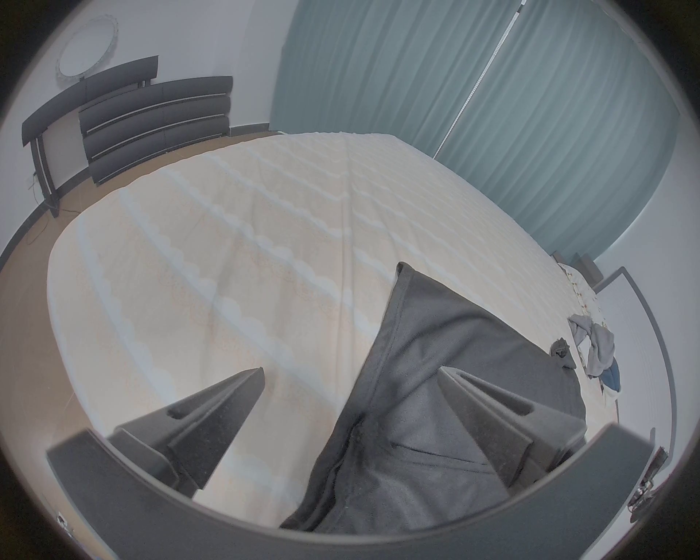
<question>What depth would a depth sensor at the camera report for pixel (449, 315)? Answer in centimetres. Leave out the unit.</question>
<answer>20.5</answer>
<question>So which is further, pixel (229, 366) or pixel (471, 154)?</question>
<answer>pixel (471, 154)</answer>
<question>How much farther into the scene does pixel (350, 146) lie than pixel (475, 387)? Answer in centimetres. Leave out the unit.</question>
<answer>44.7</answer>
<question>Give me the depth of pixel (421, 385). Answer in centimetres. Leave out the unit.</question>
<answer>14.7</answer>
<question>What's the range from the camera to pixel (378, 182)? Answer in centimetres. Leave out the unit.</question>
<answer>39.0</answer>
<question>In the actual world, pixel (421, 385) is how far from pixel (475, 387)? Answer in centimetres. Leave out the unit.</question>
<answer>9.4</answer>
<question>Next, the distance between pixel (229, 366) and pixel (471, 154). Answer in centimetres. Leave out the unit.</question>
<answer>161.9</answer>
